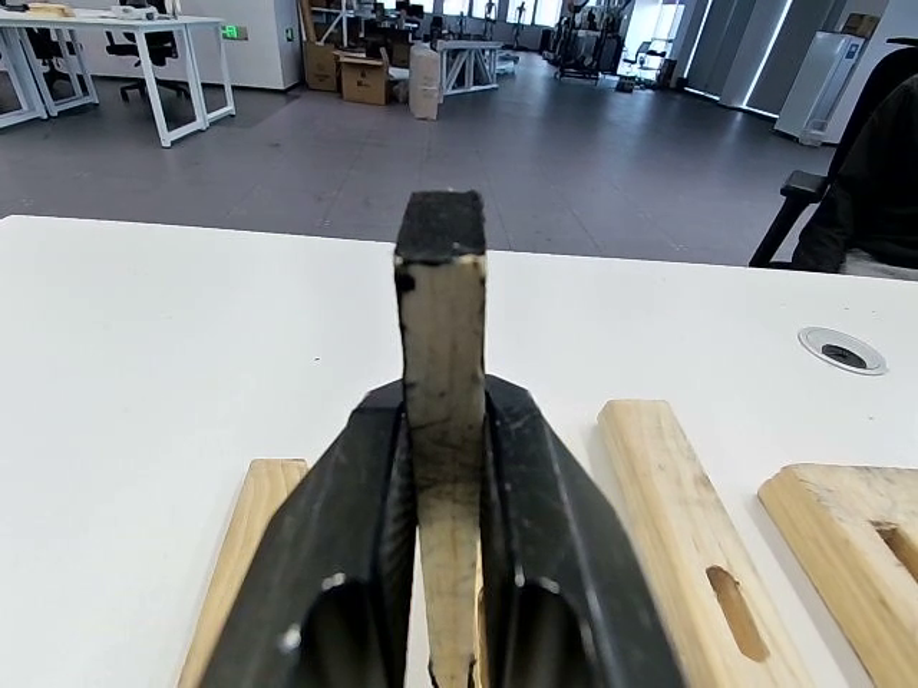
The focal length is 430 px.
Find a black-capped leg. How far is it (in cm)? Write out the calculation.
Location: (441, 432)
Endpoints: (410, 440), (482, 440)
Size in pixels = 482 - 410 = 72 px
Physical size: about 1.2 cm
Depth = focal length * physical size / size in pixels = 430 * 1.2 / 72 = 7.2 cm
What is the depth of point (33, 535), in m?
0.17
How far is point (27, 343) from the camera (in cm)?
24.7
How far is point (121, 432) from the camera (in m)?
0.21
